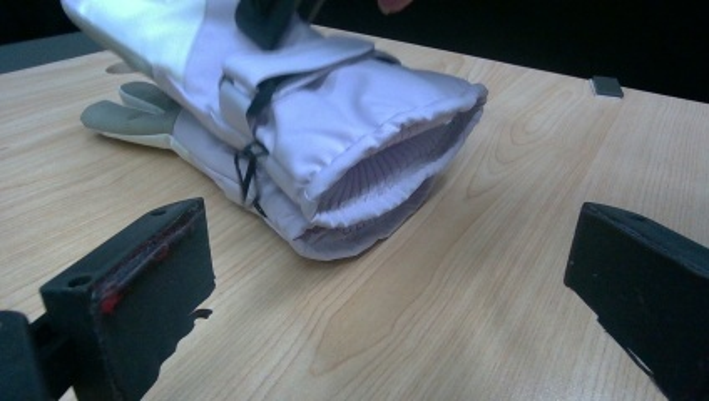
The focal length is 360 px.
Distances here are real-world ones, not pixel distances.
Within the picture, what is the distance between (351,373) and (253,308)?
4.9 centimetres

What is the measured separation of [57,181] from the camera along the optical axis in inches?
8.77

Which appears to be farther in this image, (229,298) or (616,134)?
(616,134)

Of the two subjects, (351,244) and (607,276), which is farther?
(351,244)

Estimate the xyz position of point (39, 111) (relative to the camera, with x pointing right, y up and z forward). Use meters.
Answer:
(-0.267, 0.076, 0.305)

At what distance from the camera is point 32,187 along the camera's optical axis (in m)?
0.218

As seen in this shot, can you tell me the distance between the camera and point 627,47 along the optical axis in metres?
0.352

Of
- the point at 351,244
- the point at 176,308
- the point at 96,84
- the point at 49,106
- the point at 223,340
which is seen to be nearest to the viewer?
the point at 176,308

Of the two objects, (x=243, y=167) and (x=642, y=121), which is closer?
(x=243, y=167)

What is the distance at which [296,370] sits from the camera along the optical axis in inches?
5.10

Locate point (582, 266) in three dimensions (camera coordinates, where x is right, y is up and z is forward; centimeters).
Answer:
(5.4, -1.5, 8.5)

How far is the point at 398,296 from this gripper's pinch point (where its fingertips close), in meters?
0.054

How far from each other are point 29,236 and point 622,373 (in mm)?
271

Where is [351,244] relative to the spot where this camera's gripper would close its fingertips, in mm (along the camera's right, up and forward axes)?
(-11, -13, 55)

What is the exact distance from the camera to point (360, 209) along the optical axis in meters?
0.157

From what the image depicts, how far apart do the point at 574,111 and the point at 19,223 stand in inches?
15.05

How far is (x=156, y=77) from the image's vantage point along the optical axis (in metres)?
0.185

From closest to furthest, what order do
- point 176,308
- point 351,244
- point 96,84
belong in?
point 176,308 → point 351,244 → point 96,84

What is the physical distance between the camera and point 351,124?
14.7 cm

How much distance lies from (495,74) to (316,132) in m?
0.287

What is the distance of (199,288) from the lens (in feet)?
0.264

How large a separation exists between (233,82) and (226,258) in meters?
0.080

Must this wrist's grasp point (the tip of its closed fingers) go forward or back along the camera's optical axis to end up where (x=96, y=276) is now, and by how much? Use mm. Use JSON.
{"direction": "back", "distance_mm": 58}

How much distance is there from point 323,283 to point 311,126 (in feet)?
0.223

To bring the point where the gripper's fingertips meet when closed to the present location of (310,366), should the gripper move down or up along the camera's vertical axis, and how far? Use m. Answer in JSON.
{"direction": "down", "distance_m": 0.052}

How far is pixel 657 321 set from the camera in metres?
0.068

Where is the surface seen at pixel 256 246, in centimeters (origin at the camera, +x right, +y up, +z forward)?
(-4.8, -2.2, 17.9)
